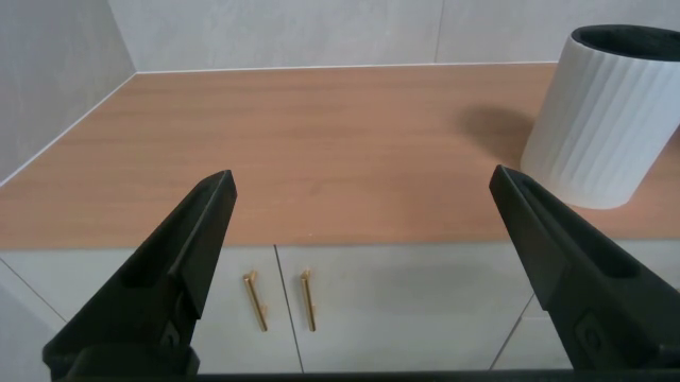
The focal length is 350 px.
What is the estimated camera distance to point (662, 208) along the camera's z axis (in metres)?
0.448

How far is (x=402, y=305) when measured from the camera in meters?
0.549

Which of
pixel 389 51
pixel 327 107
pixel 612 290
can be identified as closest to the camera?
pixel 612 290

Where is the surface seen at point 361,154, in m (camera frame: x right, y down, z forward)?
(0.039, -0.066, 0.561)

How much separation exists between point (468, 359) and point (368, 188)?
48.2 centimetres

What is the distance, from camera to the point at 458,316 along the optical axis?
58.2 centimetres

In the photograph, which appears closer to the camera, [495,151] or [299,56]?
[495,151]

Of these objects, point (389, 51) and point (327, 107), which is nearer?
point (327, 107)

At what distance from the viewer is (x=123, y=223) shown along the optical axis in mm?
451

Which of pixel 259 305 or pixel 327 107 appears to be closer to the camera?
pixel 259 305

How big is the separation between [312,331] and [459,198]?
31.4 centimetres

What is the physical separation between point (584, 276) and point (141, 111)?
79.5cm

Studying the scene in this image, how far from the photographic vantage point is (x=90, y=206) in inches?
18.87

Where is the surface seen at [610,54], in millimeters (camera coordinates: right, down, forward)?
(283, -146, 353)

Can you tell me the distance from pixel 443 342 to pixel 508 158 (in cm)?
36.4

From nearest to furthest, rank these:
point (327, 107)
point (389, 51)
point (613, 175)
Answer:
point (613, 175) < point (327, 107) < point (389, 51)

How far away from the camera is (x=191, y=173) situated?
0.530 m

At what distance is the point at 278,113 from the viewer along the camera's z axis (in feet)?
2.241

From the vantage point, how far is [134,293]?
7.6cm

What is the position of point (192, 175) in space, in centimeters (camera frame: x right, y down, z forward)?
(-22.0, -3.0, 52.6)

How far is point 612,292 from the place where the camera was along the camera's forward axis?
0.238ft

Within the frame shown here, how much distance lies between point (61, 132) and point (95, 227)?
0.332 metres

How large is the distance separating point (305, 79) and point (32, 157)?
54.6 centimetres
